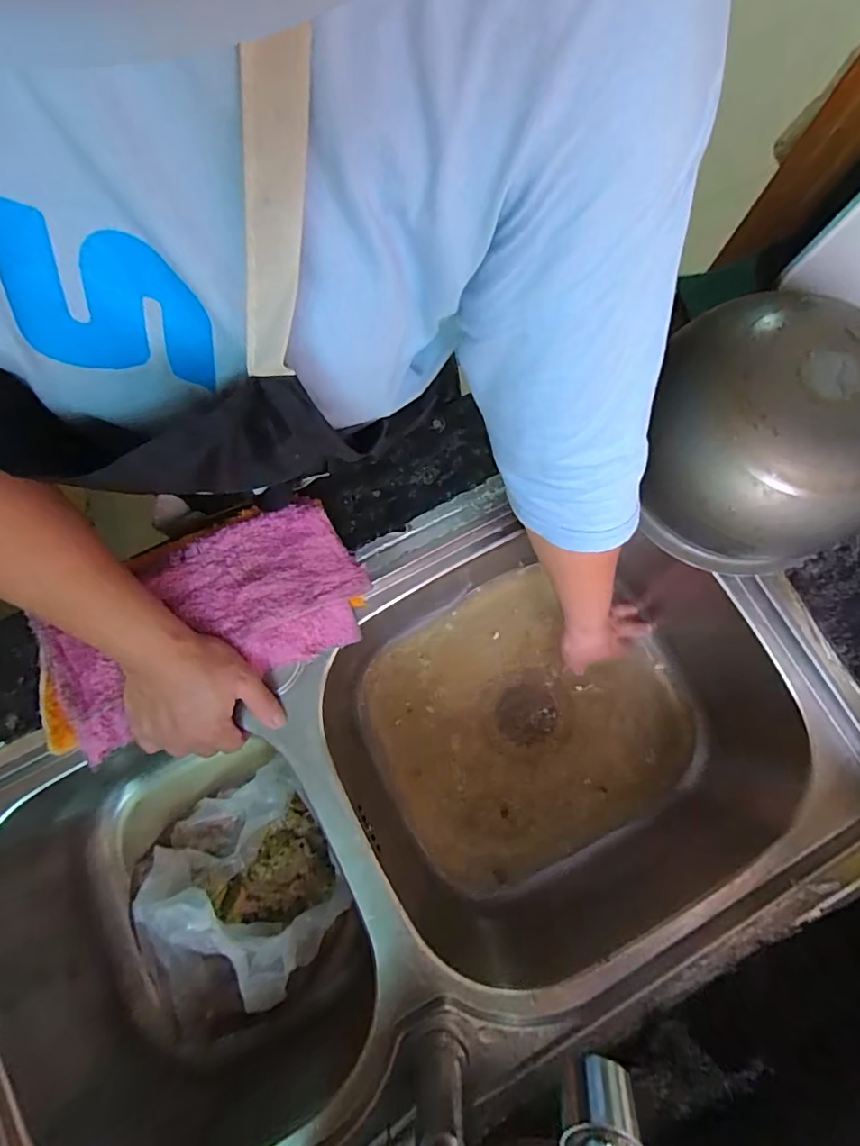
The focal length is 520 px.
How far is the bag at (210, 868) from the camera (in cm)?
52.2
